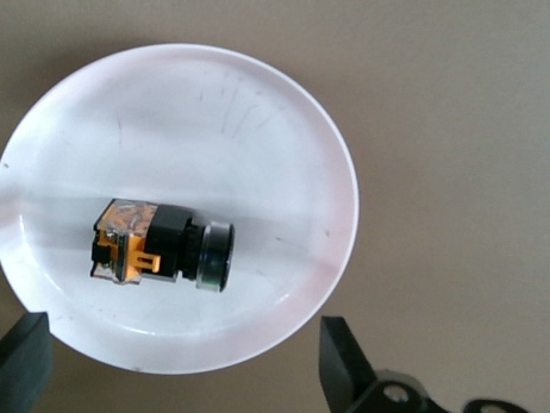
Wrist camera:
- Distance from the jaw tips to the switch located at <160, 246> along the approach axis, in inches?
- 2.2 inches
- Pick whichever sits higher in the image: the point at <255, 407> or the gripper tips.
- The gripper tips
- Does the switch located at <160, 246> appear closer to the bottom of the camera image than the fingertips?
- Nope
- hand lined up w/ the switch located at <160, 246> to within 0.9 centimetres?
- Nope
